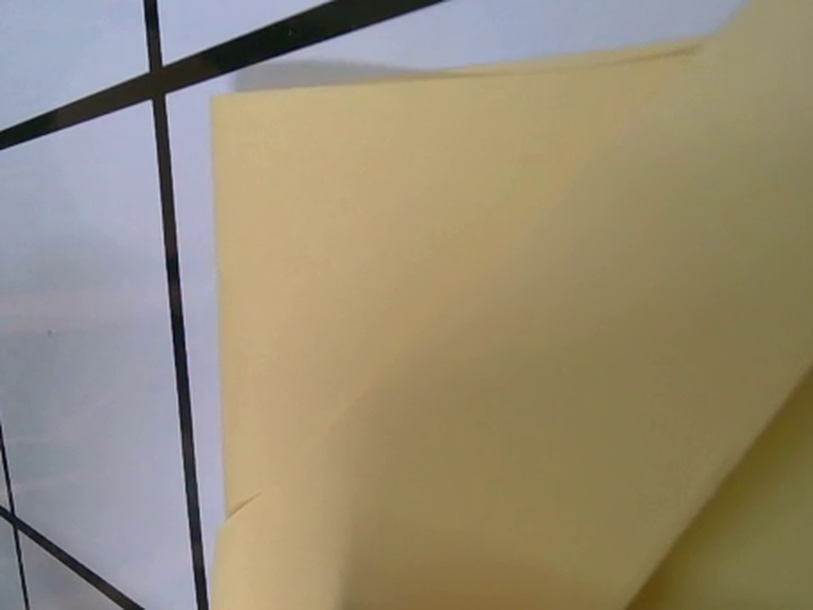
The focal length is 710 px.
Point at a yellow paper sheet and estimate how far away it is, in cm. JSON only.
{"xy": [496, 489], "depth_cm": 7.5}
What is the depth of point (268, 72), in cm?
8.8
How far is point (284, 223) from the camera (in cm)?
9.2
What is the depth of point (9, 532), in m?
0.207
